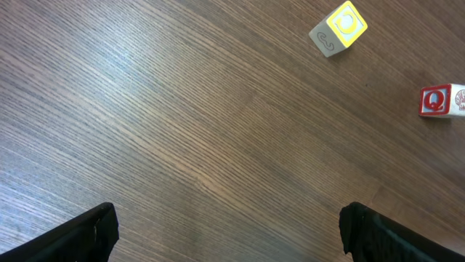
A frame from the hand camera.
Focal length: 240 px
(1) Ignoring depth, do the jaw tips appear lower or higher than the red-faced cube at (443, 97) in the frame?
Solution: The jaw tips are lower in the frame.
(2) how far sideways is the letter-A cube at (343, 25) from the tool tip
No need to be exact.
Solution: To line the gripper up with the letter-A cube at (343, 25), it needs to move 0.09 m right.
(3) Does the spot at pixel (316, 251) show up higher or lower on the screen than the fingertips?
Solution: The spot at pixel (316, 251) is lower in the picture.
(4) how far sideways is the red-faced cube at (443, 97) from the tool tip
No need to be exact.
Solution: To line the gripper up with the red-faced cube at (443, 97), it needs to move 0.21 m right.
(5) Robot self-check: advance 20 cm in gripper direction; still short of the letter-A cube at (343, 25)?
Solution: no
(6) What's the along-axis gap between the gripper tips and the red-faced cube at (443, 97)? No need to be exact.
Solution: Only counting the approach direction, the red-faced cube at (443, 97) is forward of the fingertip plane by 0.15 m.
